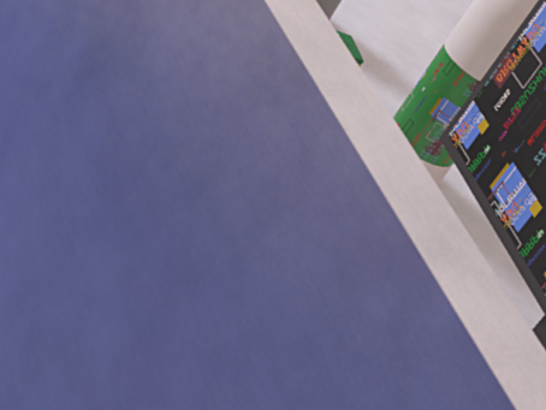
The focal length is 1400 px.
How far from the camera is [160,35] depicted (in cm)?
39.1

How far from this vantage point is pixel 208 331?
352 mm

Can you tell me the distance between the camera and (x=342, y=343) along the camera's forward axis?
1.013ft

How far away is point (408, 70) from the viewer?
6.116 feet

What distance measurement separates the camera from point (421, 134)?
1567 mm

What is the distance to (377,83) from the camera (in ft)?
5.84

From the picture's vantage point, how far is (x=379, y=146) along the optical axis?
1.054 ft

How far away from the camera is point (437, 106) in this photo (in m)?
1.55

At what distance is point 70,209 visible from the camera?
42.1 centimetres
